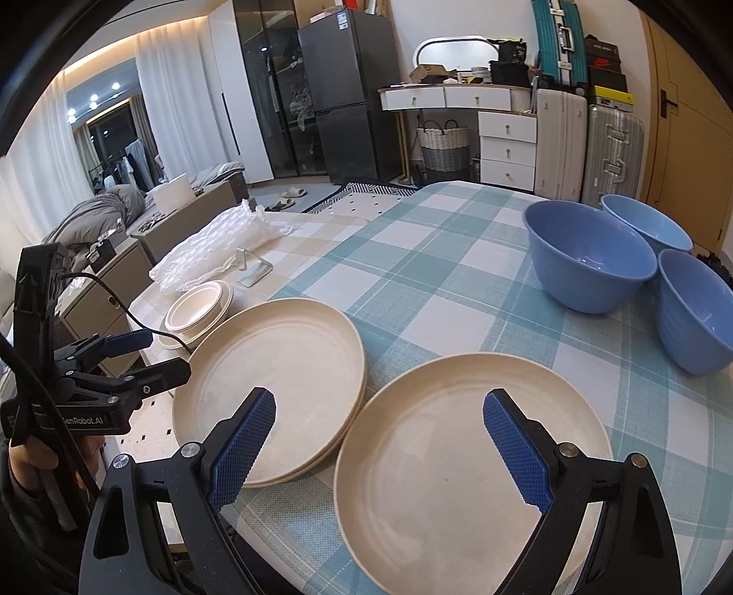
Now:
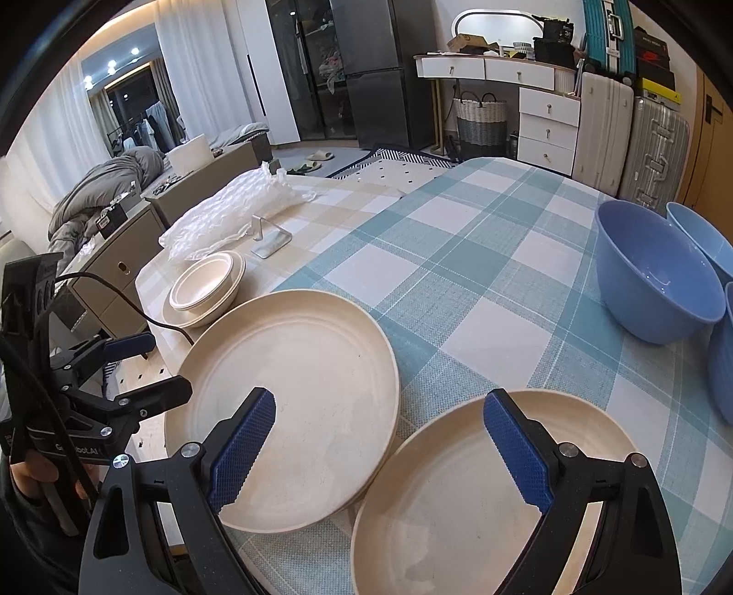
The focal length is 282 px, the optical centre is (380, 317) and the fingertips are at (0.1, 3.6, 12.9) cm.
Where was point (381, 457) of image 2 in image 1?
[350, 415]
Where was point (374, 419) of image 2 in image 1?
[345, 392]
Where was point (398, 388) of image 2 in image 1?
[364, 366]
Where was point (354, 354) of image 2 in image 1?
[329, 345]
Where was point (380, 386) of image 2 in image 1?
[351, 365]
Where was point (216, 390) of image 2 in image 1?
[213, 393]
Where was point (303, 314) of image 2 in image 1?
[285, 319]
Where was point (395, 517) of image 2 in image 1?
[370, 469]
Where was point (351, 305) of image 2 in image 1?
[327, 306]
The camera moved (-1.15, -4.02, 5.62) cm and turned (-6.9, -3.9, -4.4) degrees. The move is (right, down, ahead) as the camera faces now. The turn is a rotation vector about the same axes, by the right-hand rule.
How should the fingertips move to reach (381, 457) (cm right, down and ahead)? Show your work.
Same point in image 1: (350, 415)
Lens distortion: too large to triangulate
Depth by eye: about 15.0 cm
Right of the camera: about 0.1 cm
Down from the camera: about 8.2 cm
Offset = (right, down, depth) - fingertips = (0.1, 8.2, 15.0) - (0.1, 3.6, 12.9) = (0.0, 4.6, 2.1) cm
Between the fingers? no
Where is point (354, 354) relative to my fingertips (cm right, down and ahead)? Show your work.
Same point in image 1: (329, 345)
Lens distortion: small
Corrected for the turn = (329, 345) rotated by (6.9, 3.9, 4.4) degrees = (348, 308)
Parallax in y = 308 - 354 = -46 px
Pixels from centre = 308 - 317 = -9 px
Depth = (focal length * move down - pixels from centre * move ahead) / parallax = (282 * (-4.02) - (-9) * 5.62) / (-46) = (-1133.64 - (-50.58)) / (-46) = -1083.06 / (-46) = 23.5 cm
Right of the camera = (x - centre x) * depth / focal length = (354 - 380) * 23.5 / 282 = -2.2 cm
Down from the camera = (y - centre y) * depth / focal length = (354 - 317) * 23.5 / 282 = 3.1 cm
Offset = (right, down, depth) - fingertips = (-2.2, 3.1, 23.5) - (0.1, 3.6, 12.9) = (-2.3, -0.5, 10.6) cm
Between the fingers? no
